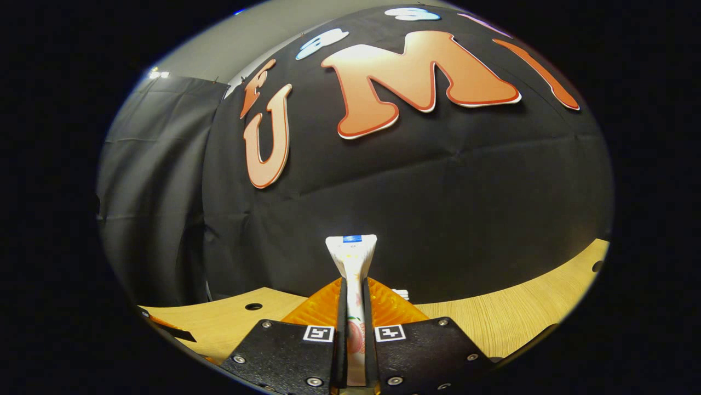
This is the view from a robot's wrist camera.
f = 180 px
How far does the camera sit from pixel (256, 245)? Report lengths in centimeters. Digits only.
Answer:
51.0
In terms of depth, which comes first from the camera: pixel (308, 146) or pixel (228, 289)?
Answer:
pixel (308, 146)
Depth reading at pixel (356, 297)? Report lengths in centimeters. Digits only.
Answer:
10.4
